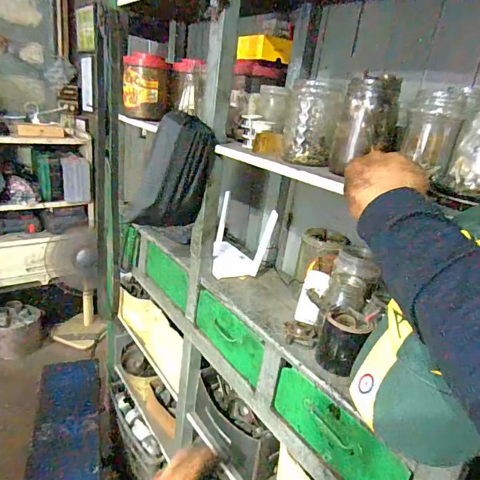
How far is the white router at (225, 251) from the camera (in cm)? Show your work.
Endpoints: (274, 209), (216, 278)
Real span ≈ 23.9 cm
Span in pixels = √((274 − 216)² + (278 − 209)²) = 90 px
Focal length ≈ 370 px
Distance = focal length × real span / span in pixels = 370 × 23.9 / 90 = 98.3 cm
